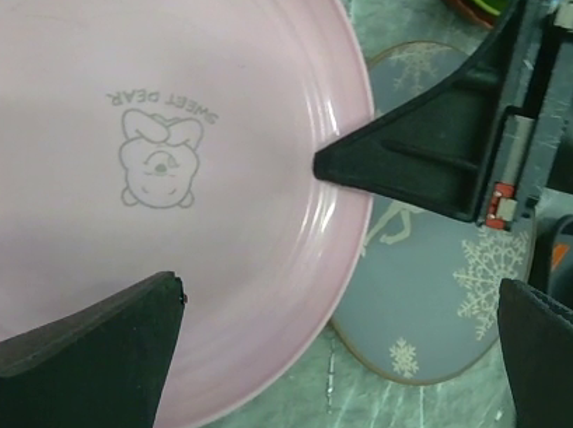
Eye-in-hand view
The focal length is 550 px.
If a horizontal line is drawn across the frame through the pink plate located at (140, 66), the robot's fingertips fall below it.
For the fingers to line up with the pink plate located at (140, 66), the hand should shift 8.0 cm to the left.
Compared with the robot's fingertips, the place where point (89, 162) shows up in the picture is higher.
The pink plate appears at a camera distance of 21.0 cm.
